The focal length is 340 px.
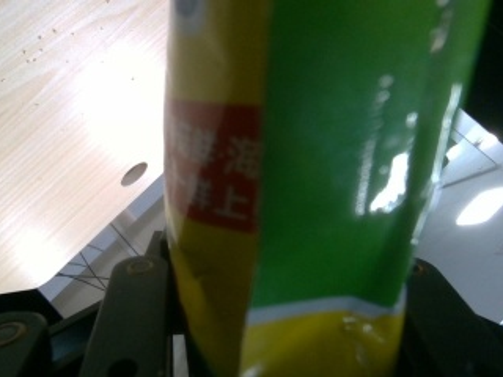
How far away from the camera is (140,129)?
0.431 m

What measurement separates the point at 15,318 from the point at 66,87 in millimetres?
264

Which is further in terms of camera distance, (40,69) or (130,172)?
(130,172)

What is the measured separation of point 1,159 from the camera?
276 mm

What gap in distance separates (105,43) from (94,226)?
15.25 inches

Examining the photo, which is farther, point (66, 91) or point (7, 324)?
point (66, 91)

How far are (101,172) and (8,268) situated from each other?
0.185 m

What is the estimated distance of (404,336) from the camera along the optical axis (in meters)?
0.068

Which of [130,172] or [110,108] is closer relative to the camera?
[110,108]

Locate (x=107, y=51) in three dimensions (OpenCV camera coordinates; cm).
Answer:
(-12.2, -11.7, 27.9)

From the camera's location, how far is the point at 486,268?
2521mm

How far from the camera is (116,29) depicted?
10.59 inches

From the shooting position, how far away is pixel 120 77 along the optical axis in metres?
0.320

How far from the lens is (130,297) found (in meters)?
0.068

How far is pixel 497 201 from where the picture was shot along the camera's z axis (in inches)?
108.35

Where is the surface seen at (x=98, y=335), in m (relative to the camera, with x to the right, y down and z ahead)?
(-0.027, 0.026, 0.058)

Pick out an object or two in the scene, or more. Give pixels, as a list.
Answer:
- pouch (299,179)

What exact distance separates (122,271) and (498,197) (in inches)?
129.66
